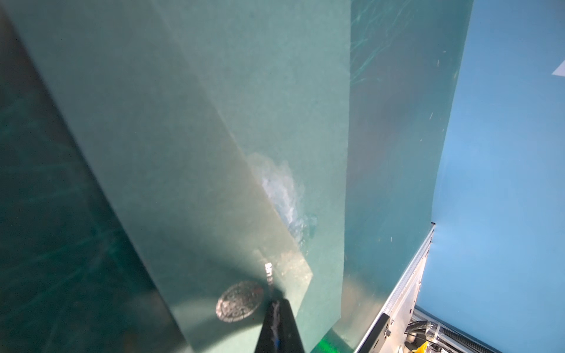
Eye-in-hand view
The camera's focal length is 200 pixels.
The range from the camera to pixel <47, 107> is 1.7 inches.
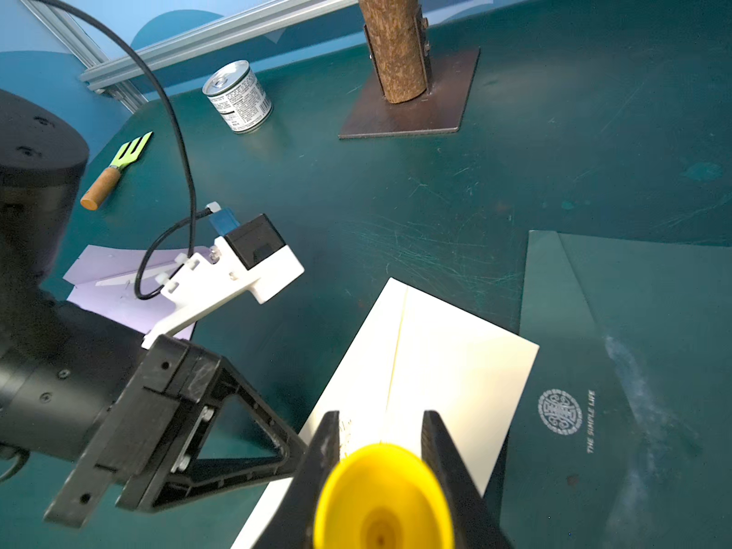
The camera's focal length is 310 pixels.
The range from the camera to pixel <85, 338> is 5.7 inches.
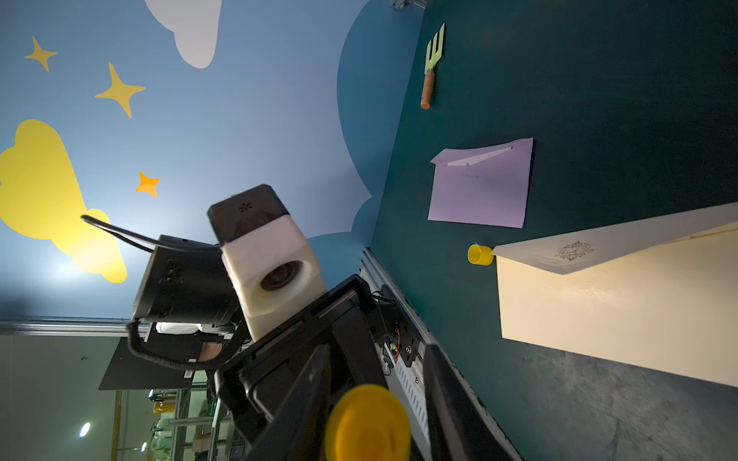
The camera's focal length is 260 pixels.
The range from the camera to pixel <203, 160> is 25.9 inches.
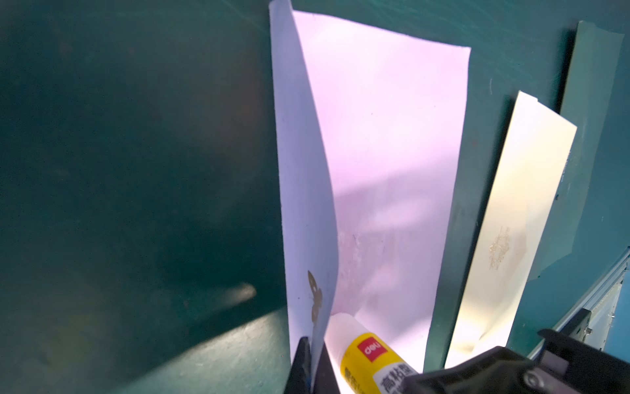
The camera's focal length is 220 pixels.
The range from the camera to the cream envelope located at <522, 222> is 7.9 inches.
